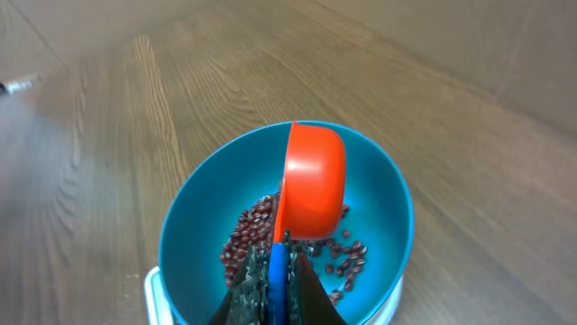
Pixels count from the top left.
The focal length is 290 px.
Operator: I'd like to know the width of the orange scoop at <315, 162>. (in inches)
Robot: About 1.2in.
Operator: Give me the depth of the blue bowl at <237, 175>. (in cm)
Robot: It's roughly 26.0cm from the lens.
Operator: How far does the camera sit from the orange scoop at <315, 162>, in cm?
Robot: The depth is 13.1cm.
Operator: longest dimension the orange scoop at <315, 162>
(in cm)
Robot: I'd put the orange scoop at <315, 162> at 5.5cm.
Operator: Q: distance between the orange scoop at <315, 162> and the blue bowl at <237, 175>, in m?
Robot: Roughly 0.142m.
